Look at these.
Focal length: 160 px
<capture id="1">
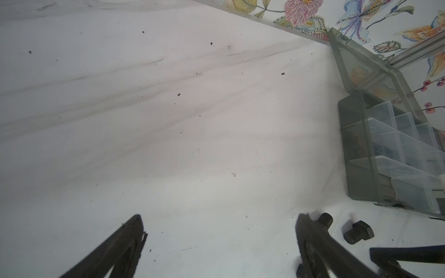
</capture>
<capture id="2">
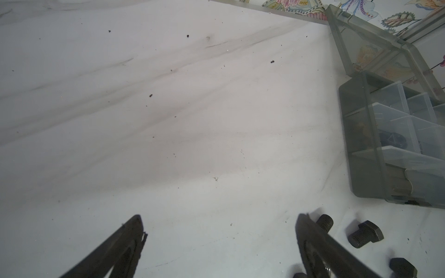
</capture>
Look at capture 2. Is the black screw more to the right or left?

Right

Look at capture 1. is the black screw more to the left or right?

Right

